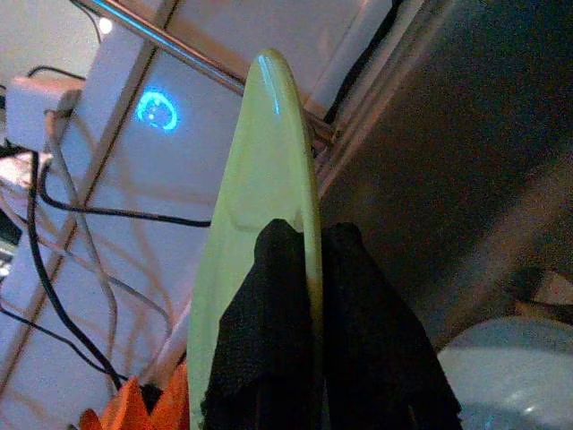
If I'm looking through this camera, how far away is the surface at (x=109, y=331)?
I'd estimate 419 millimeters.
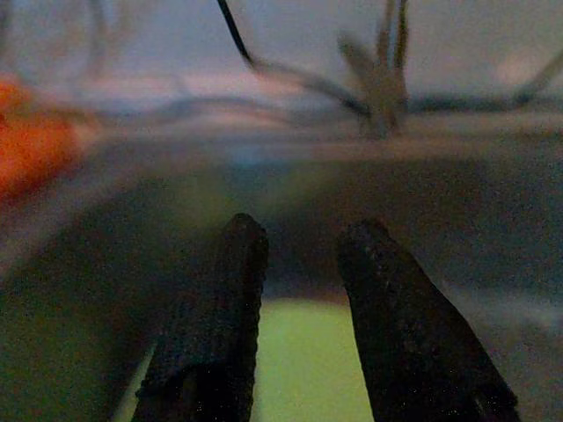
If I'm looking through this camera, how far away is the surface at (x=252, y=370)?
I'd estimate 63 millimeters.
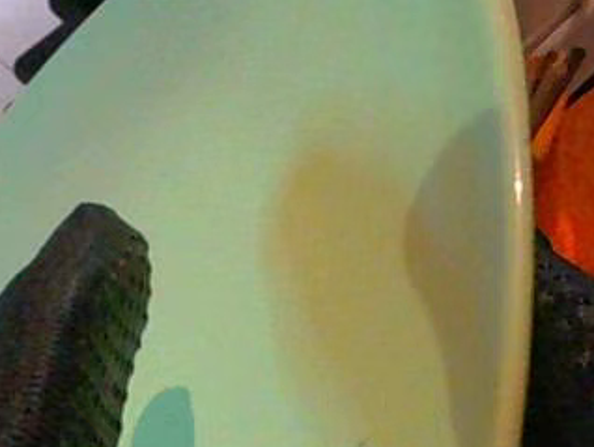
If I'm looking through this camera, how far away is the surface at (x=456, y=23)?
I'd estimate 96 millimeters.
